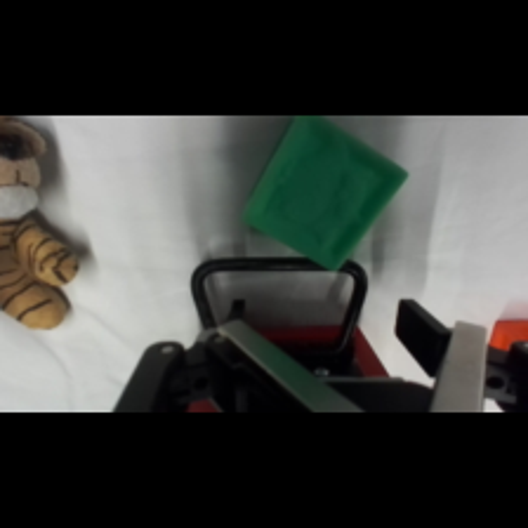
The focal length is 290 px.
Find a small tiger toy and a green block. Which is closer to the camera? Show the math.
Small tiger toy: pixel (34, 267), depth ≈ 16.4 cm
Green block: pixel (324, 187), depth ≈ 14.0 cm
Depths: 14.0 < 16.4
Answer: green block
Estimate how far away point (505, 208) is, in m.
0.181
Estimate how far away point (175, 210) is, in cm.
18.0
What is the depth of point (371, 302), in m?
0.207
